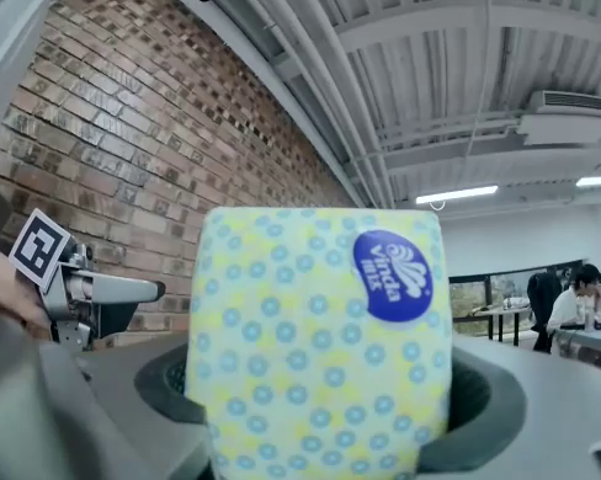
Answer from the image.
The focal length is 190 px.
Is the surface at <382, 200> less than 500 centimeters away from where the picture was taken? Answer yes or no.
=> Yes.
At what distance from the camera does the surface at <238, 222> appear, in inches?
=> 3
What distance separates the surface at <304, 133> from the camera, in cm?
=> 147
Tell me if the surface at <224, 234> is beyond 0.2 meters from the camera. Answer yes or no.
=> No.
